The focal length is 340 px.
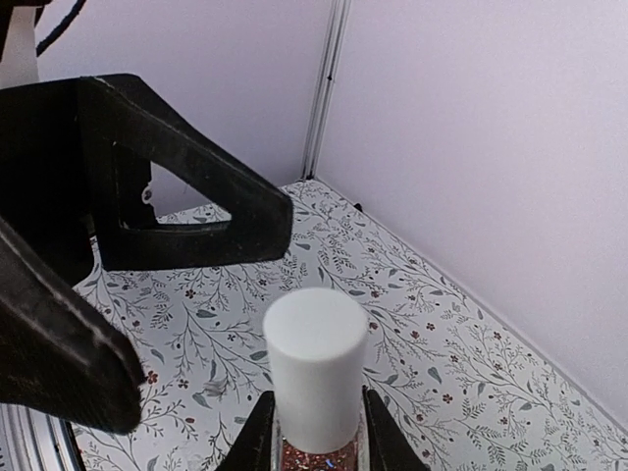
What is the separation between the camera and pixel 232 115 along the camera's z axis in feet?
2.329

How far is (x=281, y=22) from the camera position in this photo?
0.640 m

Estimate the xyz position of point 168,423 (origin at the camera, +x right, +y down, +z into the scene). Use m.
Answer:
(-0.182, 0.236, 0.341)

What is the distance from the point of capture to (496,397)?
439mm

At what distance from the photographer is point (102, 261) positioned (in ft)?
0.345

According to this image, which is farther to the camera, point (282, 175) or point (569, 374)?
point (282, 175)

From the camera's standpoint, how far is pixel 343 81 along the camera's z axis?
77.4 centimetres

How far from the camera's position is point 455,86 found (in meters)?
0.562

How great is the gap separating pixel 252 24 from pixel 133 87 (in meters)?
0.664

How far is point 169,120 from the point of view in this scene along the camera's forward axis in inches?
2.93

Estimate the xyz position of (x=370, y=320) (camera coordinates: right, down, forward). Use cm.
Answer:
(9.3, 14.5, 54.1)

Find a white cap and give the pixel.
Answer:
(314, 369)

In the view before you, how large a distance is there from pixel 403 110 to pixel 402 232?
0.277 meters

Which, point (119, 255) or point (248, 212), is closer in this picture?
point (248, 212)

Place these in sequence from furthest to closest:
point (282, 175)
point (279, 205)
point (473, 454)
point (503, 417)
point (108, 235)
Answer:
point (282, 175), point (503, 417), point (473, 454), point (108, 235), point (279, 205)

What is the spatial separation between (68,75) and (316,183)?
2.149ft

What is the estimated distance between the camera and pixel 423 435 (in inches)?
15.12

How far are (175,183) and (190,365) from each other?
44.0 cm
